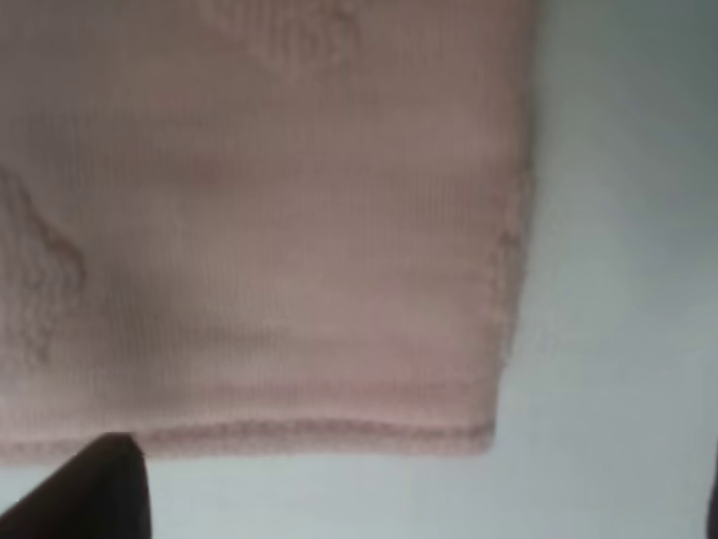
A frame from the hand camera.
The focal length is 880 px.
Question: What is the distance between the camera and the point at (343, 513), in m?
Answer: Estimated at 0.152 meters.

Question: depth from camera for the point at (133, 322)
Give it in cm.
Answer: About 13.4 centimeters.

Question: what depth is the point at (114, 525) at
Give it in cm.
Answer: About 9.6 centimeters.

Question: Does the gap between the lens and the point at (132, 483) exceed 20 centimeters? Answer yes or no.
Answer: no

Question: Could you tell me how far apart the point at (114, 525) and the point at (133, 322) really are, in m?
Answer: Just about 0.043 meters.

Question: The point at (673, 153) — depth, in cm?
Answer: Maybe 12.8 centimeters.

